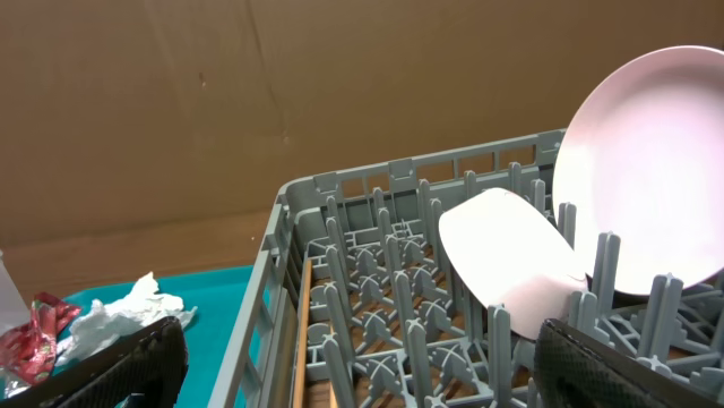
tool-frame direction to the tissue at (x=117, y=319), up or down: down
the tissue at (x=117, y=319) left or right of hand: left
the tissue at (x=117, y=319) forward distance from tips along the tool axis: 21.9 cm
